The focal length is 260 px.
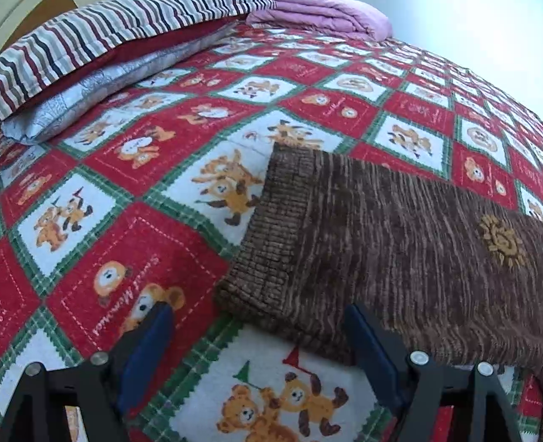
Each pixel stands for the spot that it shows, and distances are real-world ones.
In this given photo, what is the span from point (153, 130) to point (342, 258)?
19.8cm

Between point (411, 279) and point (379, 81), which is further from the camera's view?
point (379, 81)

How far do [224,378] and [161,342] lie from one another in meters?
0.032

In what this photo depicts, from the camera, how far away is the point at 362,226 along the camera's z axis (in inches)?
5.76

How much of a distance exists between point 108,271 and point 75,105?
9.97 inches

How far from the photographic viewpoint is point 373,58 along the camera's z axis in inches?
17.74

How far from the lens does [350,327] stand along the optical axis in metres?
0.100

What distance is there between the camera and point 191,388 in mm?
89

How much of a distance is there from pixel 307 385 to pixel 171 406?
60 mm

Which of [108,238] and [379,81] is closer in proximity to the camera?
[108,238]

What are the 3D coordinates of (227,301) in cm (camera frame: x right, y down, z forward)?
(-2.0, 3.6, 11.1)

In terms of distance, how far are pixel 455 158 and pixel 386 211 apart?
148 millimetres

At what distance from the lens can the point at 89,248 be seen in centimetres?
12.8

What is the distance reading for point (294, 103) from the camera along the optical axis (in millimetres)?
260

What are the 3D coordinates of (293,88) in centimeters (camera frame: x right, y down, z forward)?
(2.9, -16.5, 29.0)

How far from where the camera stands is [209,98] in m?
0.269

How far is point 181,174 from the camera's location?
17.0cm

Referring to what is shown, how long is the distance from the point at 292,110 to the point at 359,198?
0.446ft

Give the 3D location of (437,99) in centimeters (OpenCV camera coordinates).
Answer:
(27.2, -20.0, 32.0)

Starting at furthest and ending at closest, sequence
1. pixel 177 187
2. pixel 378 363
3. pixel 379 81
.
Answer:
pixel 379 81
pixel 177 187
pixel 378 363

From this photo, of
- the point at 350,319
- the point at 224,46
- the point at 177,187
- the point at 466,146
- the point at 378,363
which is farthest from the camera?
the point at 224,46

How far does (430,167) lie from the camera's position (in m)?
0.203
